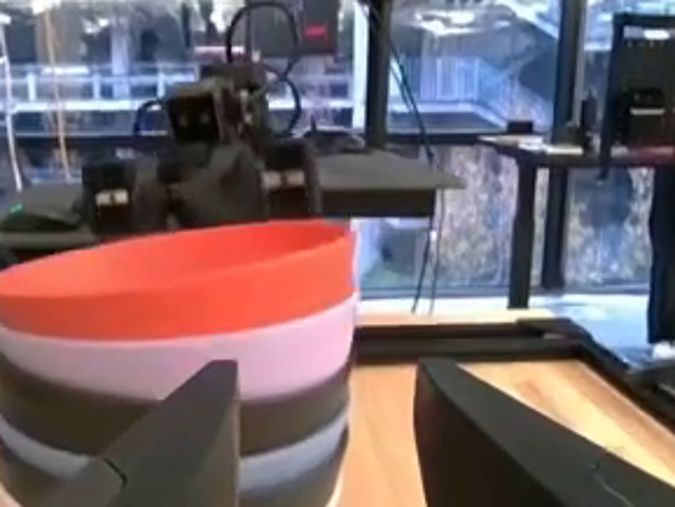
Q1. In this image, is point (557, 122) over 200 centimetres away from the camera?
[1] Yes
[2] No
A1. 1

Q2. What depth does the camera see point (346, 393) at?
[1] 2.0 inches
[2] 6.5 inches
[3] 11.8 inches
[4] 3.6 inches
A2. 3

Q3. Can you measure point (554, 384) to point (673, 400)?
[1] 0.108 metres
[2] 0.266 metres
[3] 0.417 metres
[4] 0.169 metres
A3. 1

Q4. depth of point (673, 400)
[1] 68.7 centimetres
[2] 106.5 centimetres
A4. 1

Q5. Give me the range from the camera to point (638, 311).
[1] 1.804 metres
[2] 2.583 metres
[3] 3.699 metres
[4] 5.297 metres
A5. 3

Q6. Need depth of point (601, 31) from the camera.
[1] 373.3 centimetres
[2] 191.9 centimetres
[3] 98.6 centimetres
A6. 1

